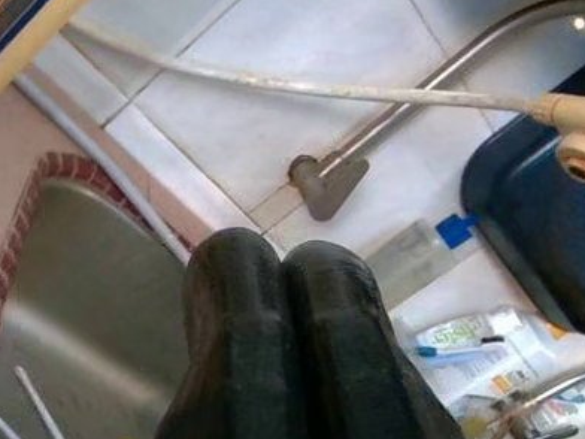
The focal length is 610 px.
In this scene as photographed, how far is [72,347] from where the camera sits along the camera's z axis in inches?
19.97

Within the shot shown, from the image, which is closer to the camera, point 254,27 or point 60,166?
point 60,166

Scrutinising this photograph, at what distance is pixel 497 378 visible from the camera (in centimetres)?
69.7

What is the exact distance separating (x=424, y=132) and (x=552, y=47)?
130mm

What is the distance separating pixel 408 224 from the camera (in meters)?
0.626

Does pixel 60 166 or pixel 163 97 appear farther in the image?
pixel 163 97

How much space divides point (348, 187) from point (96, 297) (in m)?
0.238

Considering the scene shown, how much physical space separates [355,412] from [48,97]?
1.403 ft

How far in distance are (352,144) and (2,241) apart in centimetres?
33.5

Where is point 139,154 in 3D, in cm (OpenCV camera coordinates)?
(-14.0, -5.9, 54.3)

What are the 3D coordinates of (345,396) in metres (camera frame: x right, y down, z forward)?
(0.006, 0.019, 0.064)

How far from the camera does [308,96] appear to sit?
55.4cm

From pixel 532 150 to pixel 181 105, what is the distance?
31.5 cm

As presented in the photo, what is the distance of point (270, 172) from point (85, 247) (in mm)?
197

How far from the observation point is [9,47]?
31.0cm

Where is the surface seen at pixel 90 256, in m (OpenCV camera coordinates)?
(-0.165, 0.030, 0.479)

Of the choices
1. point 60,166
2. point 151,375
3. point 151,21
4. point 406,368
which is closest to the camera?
point 406,368

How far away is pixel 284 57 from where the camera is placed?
52.7 cm

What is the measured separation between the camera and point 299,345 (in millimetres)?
74

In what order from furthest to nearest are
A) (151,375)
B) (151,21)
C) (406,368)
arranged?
(151,375), (151,21), (406,368)

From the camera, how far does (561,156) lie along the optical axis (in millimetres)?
431

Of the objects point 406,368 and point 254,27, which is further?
point 254,27

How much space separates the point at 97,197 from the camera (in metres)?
0.455
